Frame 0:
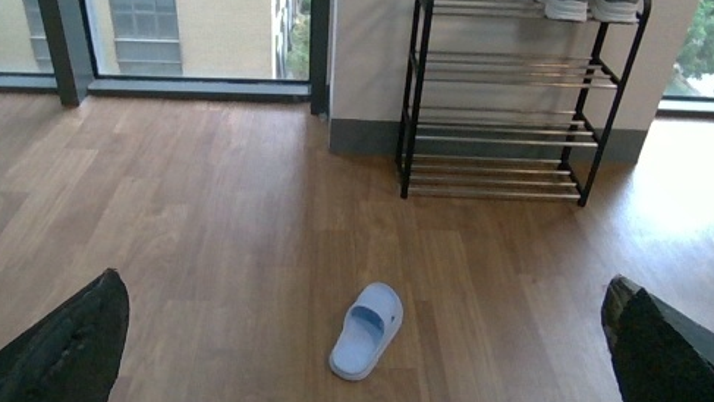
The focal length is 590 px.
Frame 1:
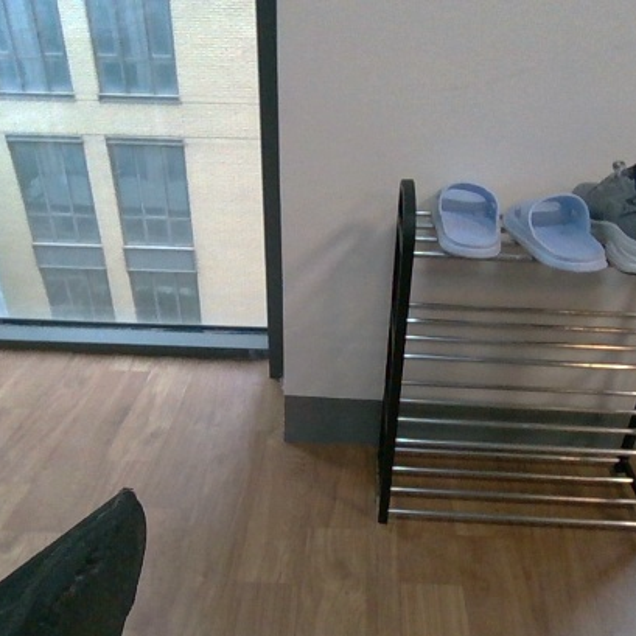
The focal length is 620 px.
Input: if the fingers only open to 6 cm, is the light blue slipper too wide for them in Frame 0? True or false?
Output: true
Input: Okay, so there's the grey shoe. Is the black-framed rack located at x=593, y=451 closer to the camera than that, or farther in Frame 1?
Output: farther
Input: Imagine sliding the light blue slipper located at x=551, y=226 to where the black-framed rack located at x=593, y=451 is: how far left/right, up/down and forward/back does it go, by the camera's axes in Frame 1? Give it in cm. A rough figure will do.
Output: 19 cm right; 35 cm down; 32 cm forward
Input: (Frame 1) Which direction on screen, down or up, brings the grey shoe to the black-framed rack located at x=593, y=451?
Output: down
